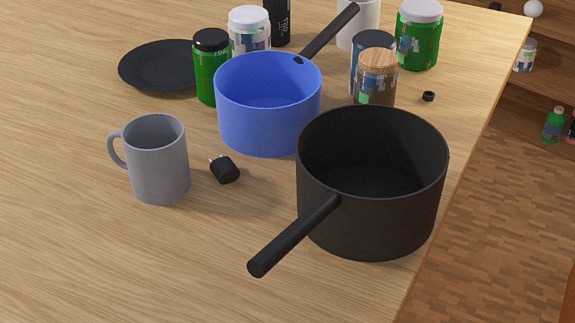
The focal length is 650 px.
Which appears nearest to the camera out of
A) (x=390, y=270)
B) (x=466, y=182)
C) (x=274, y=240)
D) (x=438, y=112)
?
(x=274, y=240)

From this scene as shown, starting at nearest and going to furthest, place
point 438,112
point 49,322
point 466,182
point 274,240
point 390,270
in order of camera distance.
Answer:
point 274,240
point 49,322
point 390,270
point 438,112
point 466,182

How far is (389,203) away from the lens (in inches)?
30.30

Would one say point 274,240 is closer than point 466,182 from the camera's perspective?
Yes

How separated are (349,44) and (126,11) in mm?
498

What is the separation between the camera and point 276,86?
111.3cm

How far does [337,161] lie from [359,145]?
0.042m

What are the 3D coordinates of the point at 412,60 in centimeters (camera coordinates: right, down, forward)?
(22.8, -18.4, 117.7)

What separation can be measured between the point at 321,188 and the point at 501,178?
4.558 ft

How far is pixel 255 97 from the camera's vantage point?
1123mm

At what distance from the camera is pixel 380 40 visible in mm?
1066

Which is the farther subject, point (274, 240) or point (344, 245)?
point (344, 245)

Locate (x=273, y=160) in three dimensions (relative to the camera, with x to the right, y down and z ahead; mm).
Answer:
(-21, -1, 1002)

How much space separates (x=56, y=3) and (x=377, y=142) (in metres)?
0.855

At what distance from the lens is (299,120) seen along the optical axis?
97.8cm

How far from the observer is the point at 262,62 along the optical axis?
1.084m

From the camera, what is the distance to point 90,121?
1083 millimetres

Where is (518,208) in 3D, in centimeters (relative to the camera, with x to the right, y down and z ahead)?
(68.7, 14.1, 192.2)

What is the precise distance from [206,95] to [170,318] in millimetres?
440

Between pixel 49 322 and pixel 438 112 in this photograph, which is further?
pixel 438 112

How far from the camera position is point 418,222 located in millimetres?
816

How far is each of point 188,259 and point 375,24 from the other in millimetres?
619

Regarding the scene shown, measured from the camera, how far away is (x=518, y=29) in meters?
1.320
